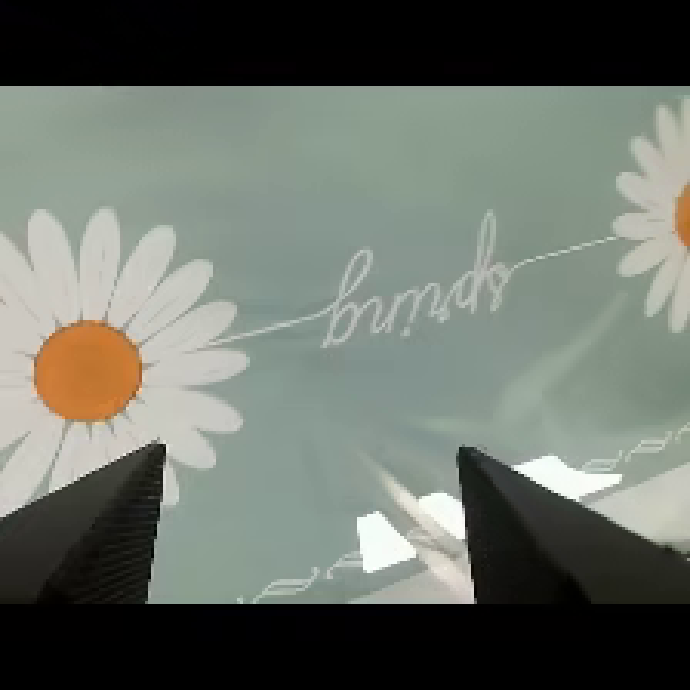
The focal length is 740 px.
Taking 100 mm as the threshold, is the surface at (438, 121) beyond it from the camera? True or false?
true

Give me the depth of the surface at (500, 405). Measure in millimetres. No need to be exact.
350

please estimate depth for the surface at (334, 549)
Measure in millimetres. No need to be exact.
325

How far are the surface at (217, 288) and the surface at (500, 405) from each other (millimetres)? No need to be exact.
148

Tell me the distance between the camera and the surface at (217, 288). Measure in millimetres. No need to be exact.
288

How far away does the surface at (398, 254) sit from the point where this was shot (millimetres)? No need to be exact.
318

What's the depth of the surface at (263, 217) in this frame (millimetres)? No need to be exact.
292

